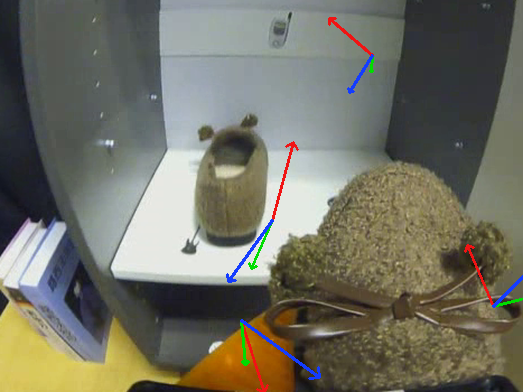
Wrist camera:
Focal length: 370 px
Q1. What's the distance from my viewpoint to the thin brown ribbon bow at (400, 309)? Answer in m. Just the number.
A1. 0.099

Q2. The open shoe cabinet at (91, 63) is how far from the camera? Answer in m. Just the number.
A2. 0.246

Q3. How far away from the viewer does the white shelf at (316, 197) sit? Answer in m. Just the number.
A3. 0.403

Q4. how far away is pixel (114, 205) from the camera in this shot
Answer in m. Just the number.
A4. 0.323

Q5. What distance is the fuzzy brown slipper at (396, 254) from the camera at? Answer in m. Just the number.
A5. 0.116

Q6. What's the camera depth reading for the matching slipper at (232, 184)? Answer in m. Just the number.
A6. 0.321

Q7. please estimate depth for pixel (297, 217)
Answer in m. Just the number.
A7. 0.371

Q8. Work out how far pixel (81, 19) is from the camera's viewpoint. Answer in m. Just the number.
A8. 0.213

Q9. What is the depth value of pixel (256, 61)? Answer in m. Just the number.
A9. 0.442

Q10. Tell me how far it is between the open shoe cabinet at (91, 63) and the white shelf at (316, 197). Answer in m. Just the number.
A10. 0.276

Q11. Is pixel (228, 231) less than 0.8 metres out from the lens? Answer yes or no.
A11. yes

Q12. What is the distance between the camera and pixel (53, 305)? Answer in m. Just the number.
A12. 0.400

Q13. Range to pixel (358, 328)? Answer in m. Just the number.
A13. 0.099

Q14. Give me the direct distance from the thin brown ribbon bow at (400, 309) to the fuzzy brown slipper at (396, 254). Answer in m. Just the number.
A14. 0.024

